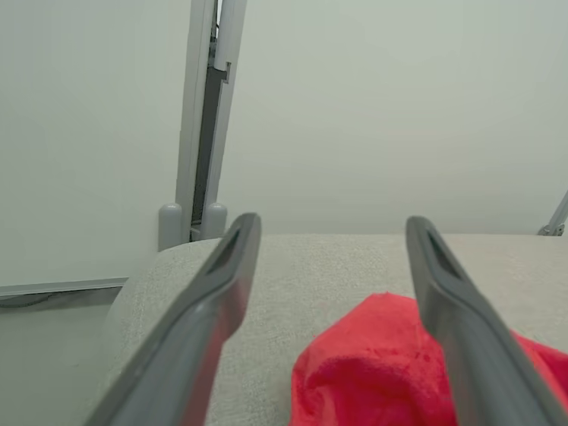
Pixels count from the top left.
The distance from the camera to the spot at pixel (142, 76) is 59 centimeters.
Looking at the spot at pixel (87, 106) and the spot at pixel (345, 257), the camera sits closer to the spot at pixel (345, 257).
The straight-line distance between the spot at pixel (234, 18) and the spot at pixel (87, 106) is 26 centimeters.
